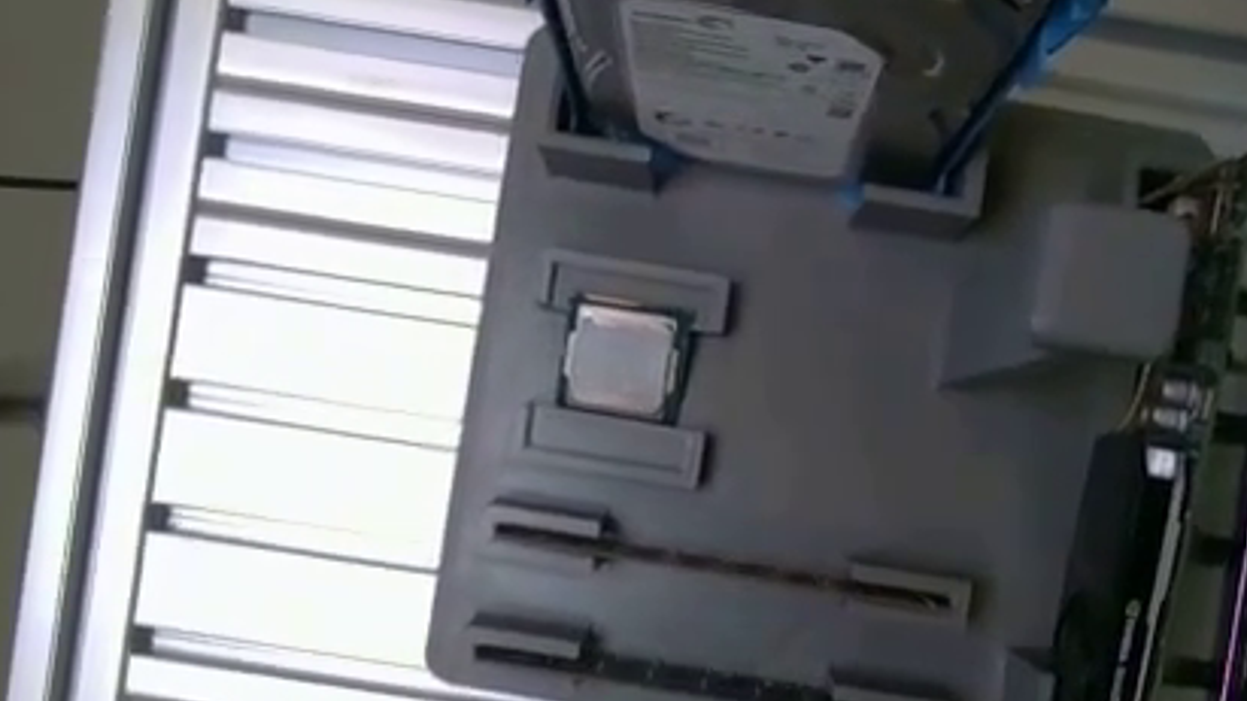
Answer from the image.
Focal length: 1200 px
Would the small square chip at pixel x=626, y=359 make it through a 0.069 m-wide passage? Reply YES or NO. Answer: YES
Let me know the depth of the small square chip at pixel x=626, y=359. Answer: It's about 36.4 cm away.
